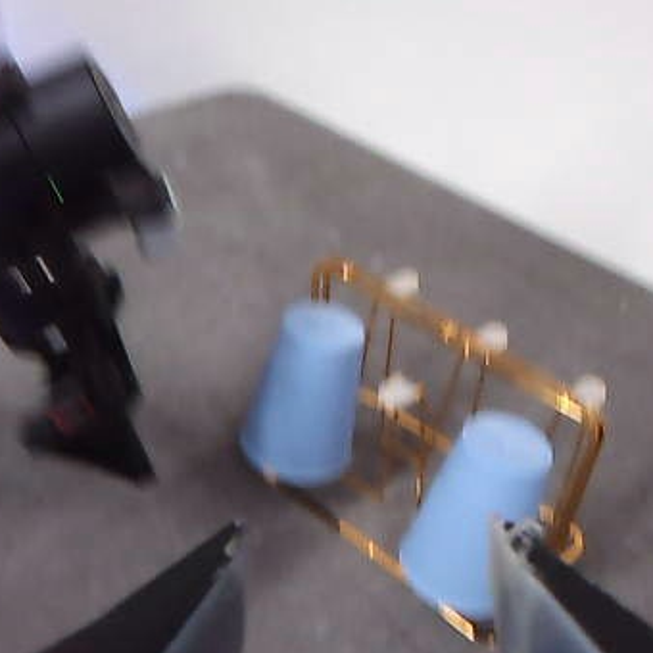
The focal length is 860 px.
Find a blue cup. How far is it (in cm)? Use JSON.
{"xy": [496, 467], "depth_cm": 48.6}
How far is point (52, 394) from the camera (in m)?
0.49
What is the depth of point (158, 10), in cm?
120.1
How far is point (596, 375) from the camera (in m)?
0.79
